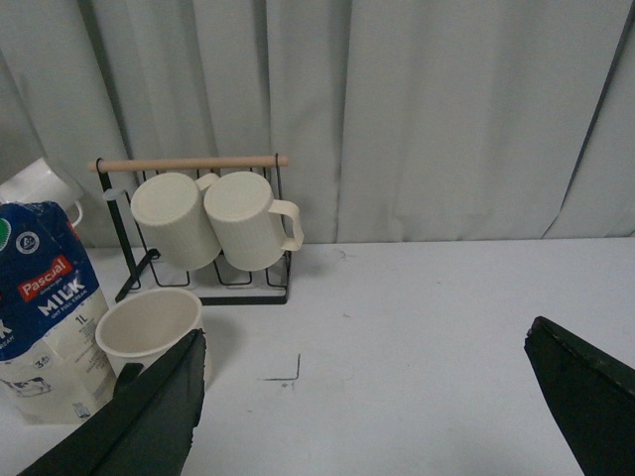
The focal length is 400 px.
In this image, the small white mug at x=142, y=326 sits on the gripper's left.
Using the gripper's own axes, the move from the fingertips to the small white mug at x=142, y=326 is 19.2 centimeters to the left, 21.1 centimeters down and 23.5 centimeters forward.
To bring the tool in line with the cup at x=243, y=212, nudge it left.
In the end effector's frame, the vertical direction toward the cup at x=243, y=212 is down.
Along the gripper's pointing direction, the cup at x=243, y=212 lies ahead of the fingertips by 30.1 centimeters.
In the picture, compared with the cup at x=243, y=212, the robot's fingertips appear lower.
